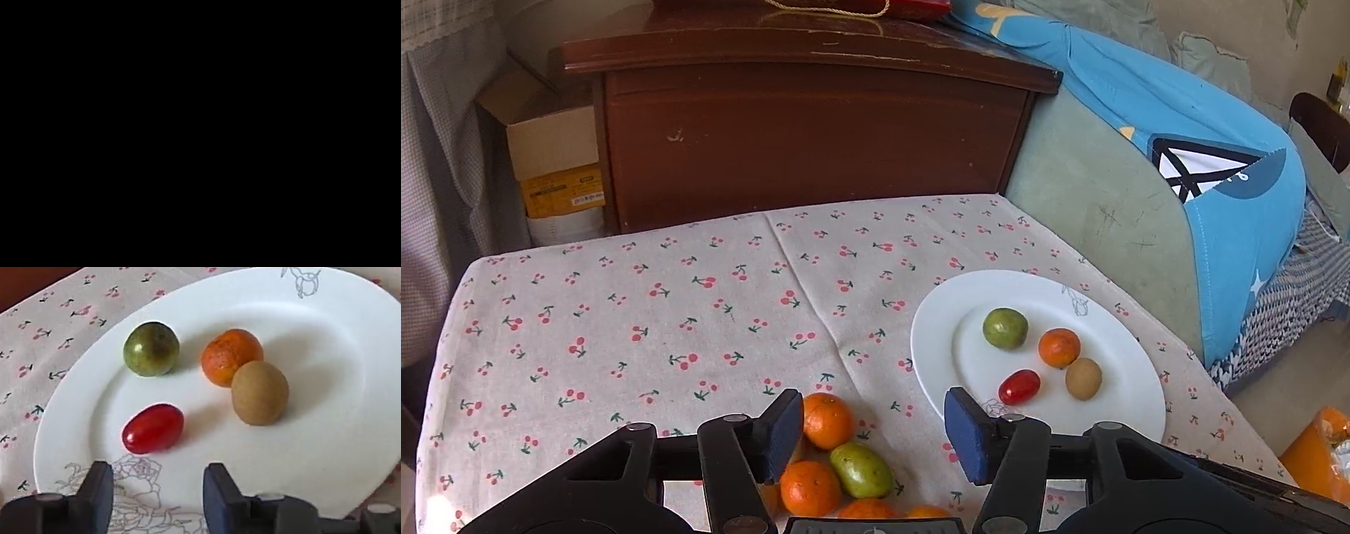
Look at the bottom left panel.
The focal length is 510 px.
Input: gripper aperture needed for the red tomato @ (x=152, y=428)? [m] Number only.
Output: 0.030
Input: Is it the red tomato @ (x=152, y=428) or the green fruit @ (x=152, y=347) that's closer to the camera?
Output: red tomato
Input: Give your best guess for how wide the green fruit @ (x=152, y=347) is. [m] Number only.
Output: 0.031
